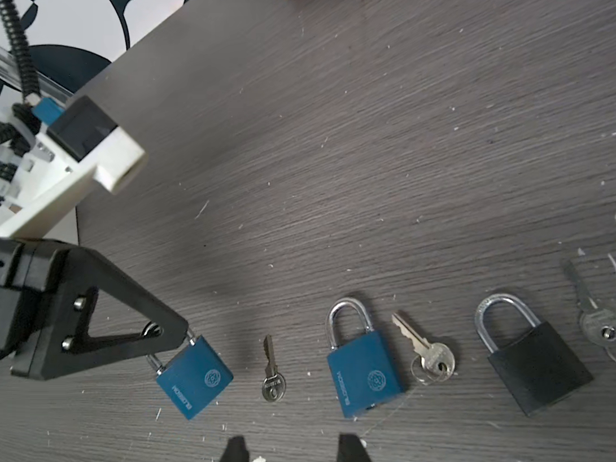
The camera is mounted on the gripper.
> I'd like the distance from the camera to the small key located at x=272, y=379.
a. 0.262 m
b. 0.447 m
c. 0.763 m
a. 0.262 m
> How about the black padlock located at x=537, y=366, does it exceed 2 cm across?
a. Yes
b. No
a. Yes
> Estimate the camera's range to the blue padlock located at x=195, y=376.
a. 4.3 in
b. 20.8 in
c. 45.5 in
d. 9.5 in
d. 9.5 in
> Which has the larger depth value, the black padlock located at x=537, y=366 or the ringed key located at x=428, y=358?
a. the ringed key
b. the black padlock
a. the ringed key
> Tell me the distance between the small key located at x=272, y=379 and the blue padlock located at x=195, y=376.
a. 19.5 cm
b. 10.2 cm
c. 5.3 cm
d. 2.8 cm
c. 5.3 cm
